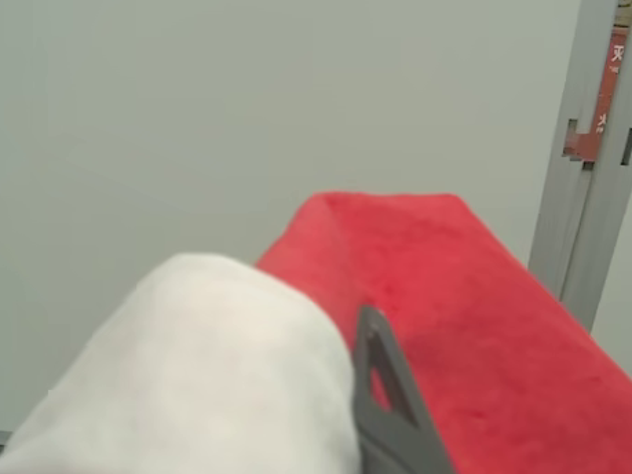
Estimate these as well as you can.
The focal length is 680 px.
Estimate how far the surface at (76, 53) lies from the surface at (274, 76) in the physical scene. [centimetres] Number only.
18.9
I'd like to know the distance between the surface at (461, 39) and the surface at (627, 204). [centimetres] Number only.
22.4
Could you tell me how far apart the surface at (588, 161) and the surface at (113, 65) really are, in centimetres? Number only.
45.8
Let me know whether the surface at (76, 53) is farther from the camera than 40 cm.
yes
